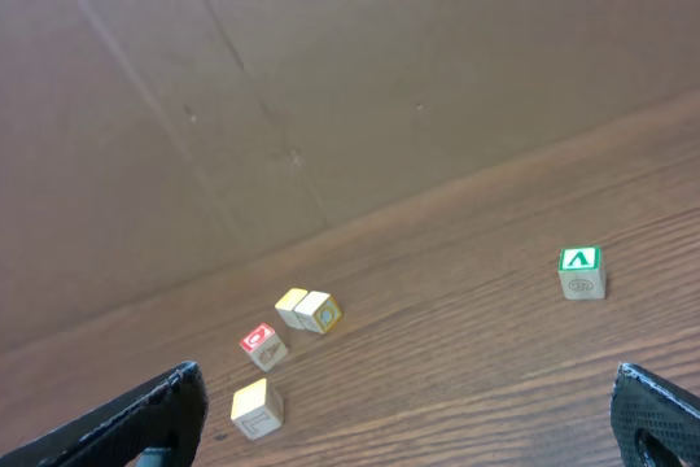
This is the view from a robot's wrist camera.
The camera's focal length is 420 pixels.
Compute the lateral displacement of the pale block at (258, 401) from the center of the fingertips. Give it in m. Left: 0.121 meters.
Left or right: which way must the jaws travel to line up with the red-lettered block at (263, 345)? Left.
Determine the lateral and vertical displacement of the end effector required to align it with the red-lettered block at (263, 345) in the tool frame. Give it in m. Left: 0.142 meters, down: 0.202 meters.
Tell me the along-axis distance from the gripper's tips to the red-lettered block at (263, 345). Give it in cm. 25.7 centimeters.
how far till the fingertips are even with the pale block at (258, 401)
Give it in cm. 18.0 centimeters.
